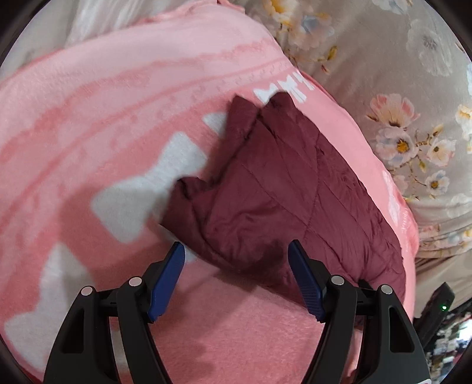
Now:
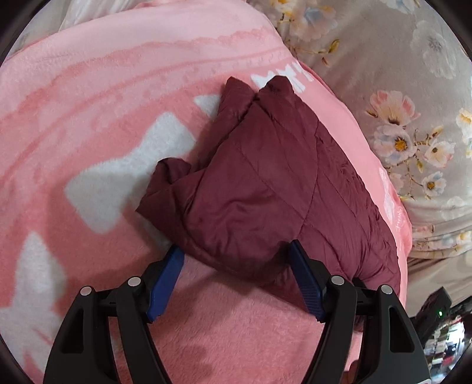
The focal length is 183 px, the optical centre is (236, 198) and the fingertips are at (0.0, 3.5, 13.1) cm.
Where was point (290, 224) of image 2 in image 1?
[293, 230]
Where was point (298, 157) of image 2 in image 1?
[300, 170]
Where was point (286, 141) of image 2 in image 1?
[288, 155]
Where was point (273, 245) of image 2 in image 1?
[279, 250]
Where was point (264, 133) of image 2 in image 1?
[267, 151]
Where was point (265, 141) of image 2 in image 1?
[269, 158]
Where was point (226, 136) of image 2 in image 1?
[234, 155]
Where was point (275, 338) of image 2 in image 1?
[283, 335]
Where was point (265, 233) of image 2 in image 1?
[272, 239]
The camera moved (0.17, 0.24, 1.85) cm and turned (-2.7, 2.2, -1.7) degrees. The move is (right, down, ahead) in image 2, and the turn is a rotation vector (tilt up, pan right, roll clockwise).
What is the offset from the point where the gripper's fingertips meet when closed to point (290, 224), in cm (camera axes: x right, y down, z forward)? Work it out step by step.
Match in image 1: (293, 230)
Lens distortion: small
With the camera's turn undone = (293, 230) rotated by (2.7, -2.2, 1.7) degrees = (284, 222)
Parallax in x = 284 - 290 = -6 px, too small to triangulate
Estimated depth: about 12.8 cm
Right of the camera = (x - centre x) * depth / focal length = (290 - 236) * 12.8 / 183 = 3.8 cm
Down from the camera = (y - centre y) * depth / focal length = (224 - 198) * 12.8 / 183 = 1.8 cm
From the fingertips = (right, down, depth) - fingertips = (3.8, 1.8, 12.8) - (0.0, 3.5, 13.1) = (3.8, -1.7, -0.3) cm
Between the fingers? maybe
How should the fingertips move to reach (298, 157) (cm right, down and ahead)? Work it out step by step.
Match in image 1: (300, 170)
Lens distortion: small
With the camera's turn undone = (300, 170) rotated by (2.7, -2.2, 1.7) degrees = (294, 163)
Parallax in y = 163 - 157 = 6 px, too small to triangulate
Estimated depth: about 15.6 cm
Right of the camera: about 5.6 cm
Down from the camera: about -3.7 cm
From the fingertips = (right, down, depth) - fingertips = (5.6, -3.7, 15.6) - (0.0, 3.5, 13.1) = (5.6, -7.2, 2.5) cm
Between the fingers? no
